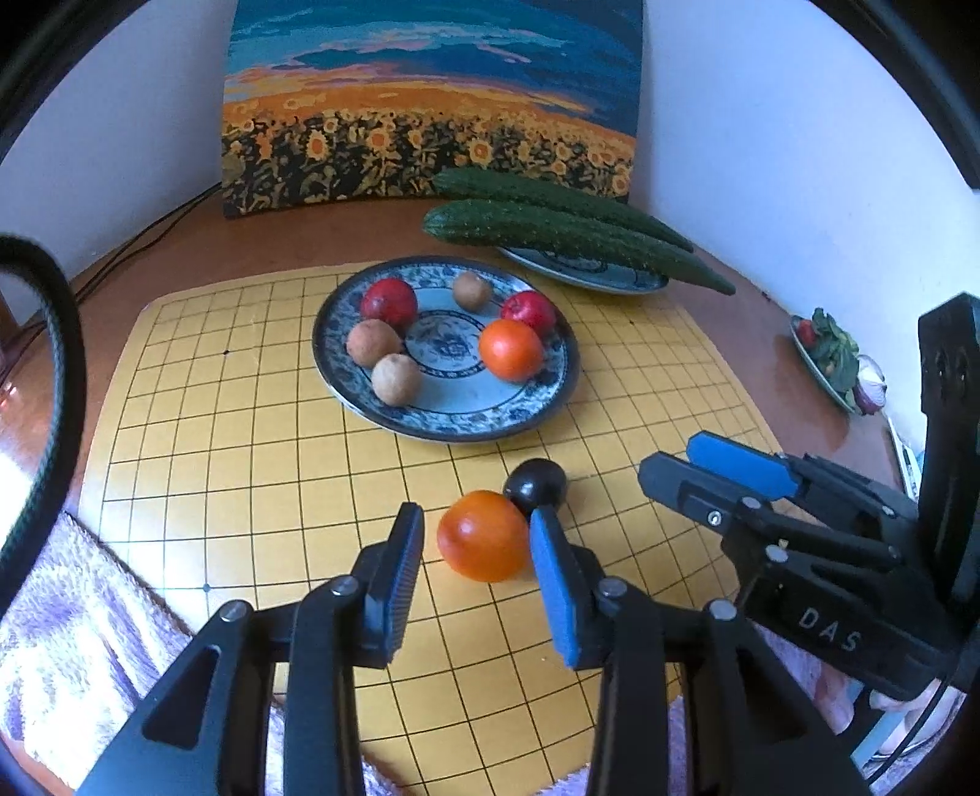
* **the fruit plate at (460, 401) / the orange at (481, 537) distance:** 80 millimetres
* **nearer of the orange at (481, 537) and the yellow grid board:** The orange
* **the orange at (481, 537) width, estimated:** 32 millimetres
